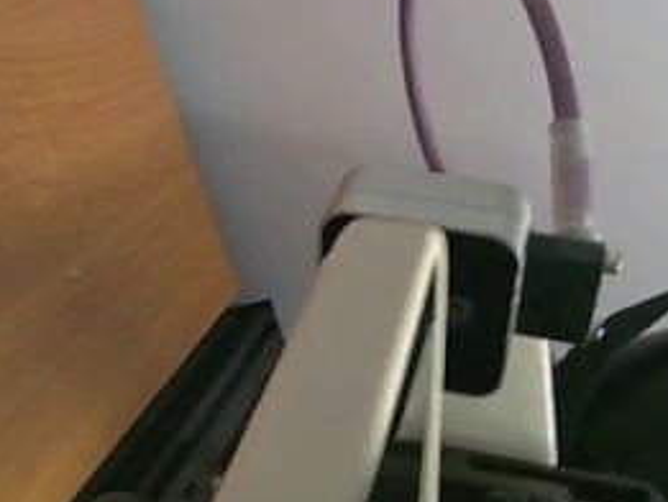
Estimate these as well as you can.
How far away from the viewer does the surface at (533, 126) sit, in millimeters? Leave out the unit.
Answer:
745
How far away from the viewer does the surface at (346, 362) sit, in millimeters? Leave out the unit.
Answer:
102
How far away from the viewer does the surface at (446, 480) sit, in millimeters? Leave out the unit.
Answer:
219
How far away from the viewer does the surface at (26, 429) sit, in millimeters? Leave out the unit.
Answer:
478
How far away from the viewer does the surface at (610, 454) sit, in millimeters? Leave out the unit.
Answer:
291
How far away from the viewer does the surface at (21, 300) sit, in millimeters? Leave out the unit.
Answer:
497
